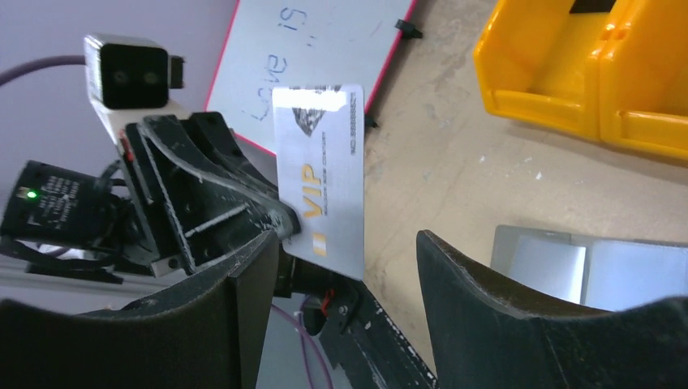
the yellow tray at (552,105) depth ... 29 cm
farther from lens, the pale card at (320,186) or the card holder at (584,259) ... The card holder
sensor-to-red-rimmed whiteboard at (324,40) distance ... 58 cm
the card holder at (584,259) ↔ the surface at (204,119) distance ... 30 cm
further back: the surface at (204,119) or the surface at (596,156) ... The surface at (596,156)
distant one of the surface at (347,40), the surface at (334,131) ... The surface at (347,40)
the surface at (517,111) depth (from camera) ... 33 cm
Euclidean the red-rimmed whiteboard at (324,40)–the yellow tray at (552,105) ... 40 cm
